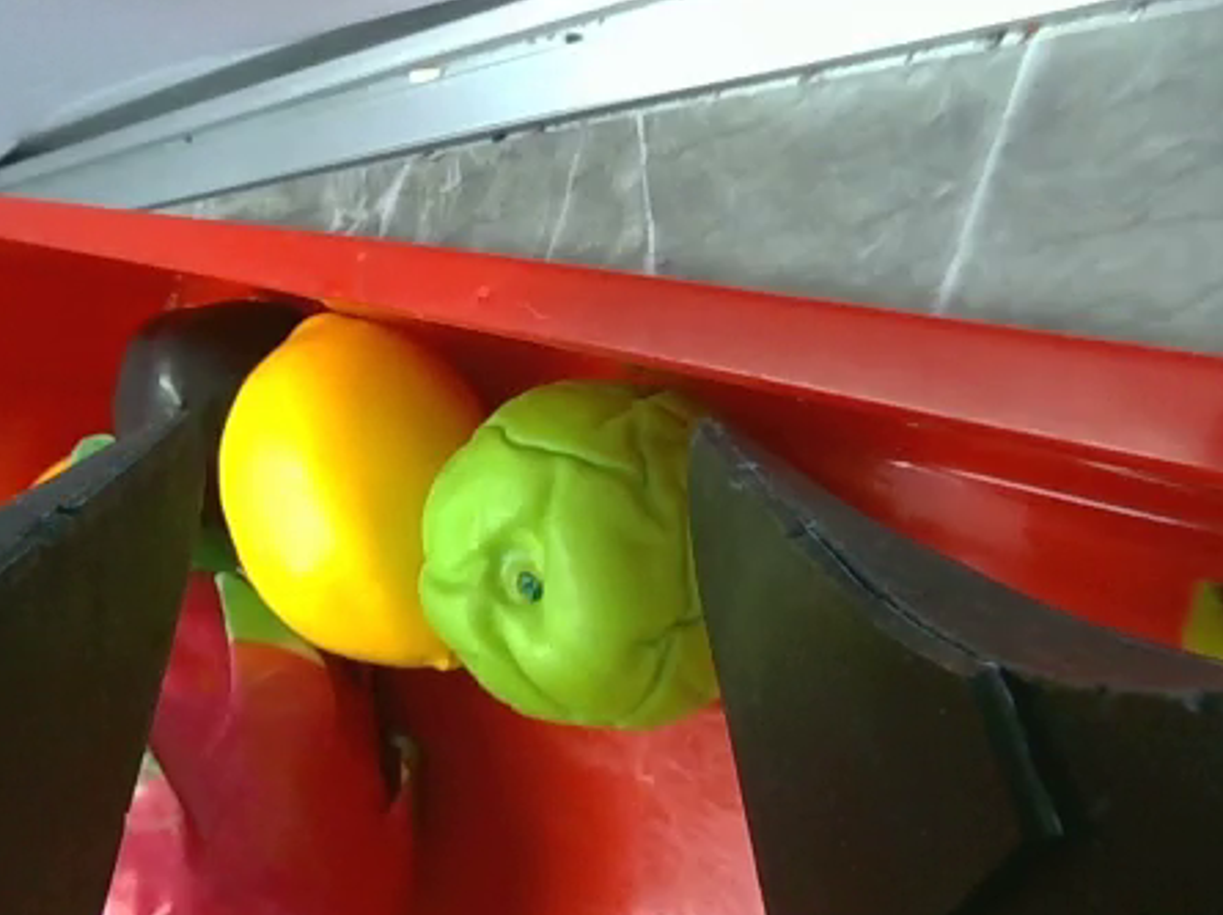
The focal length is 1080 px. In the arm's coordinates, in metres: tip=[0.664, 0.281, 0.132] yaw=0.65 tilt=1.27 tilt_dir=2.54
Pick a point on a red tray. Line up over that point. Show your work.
Red tray: pixel (600, 880)
Where the gripper would land: (640, 474)
Offset right in the picture ≈ -0.056 m
Offset up in the picture ≈ -0.080 m
Picture right, in the arm's axes = (cos(yaw), sin(yaw)) = (cos(0.65), sin(0.65)) = (0.796, 0.605)
Picture up, in the arm's axes = (-sin(yaw), cos(yaw)) = (-0.605, 0.796)
Move = offset right · picture right + offset up · picture up = -0.056 · (0.796, 0.605) + (-0.080) · (-0.605, 0.796) = (0.004, -0.098) m
New position = tip + move = (0.664, 0.281) + (0.004, -0.098) = (0.668, 0.183) m
Distance to move = √(0.004² + (-0.098)²) = 0.098 m
Lined up before the move (within 0.02 m)? 0.098 ≥ 0.02, so no
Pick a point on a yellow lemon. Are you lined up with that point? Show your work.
Yellow lemon: pixel (342, 430)
Where the gripper would land: (640, 474)
Offset right in the picture ≈ -0.078 m
Offset up in the picture ≈ 0.015 m
Picture right, in the arm's axes = (cos(yaw), sin(yaw)) = (cos(0.65), sin(0.65)) = (0.796, 0.605)
Picture up, in the arm's axes = (-sin(yaw), cos(yaw)) = (-0.605, 0.796)
Move = offset right · picture right + offset up · picture up = -0.078 · (0.796, 0.605) + 0.015 · (-0.605, 0.796) = (-0.071, -0.035) m
New position = tip + move = (0.664, 0.281) + (-0.071, -0.035) = (0.593, 0.246) m
Distance to move = √((-0.071)² + (-0.035)²) = 0.079 m
Lined up (within 0.02 m)? 0.079 ≥ 0.02, so no
